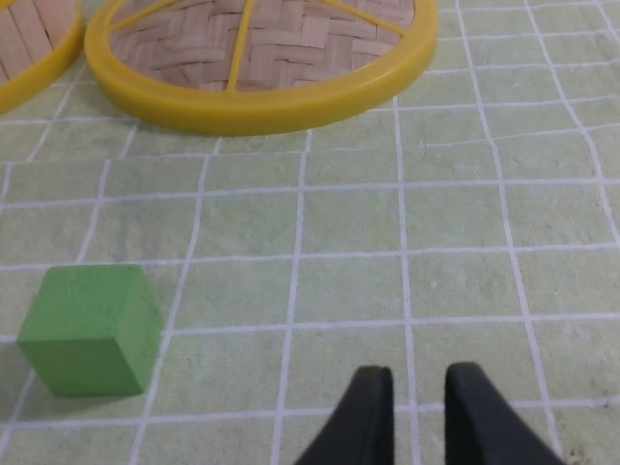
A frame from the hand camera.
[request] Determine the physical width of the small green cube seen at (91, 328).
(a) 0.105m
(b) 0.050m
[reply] b
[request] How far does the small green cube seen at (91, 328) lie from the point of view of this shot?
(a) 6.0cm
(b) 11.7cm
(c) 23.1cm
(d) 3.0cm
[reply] c
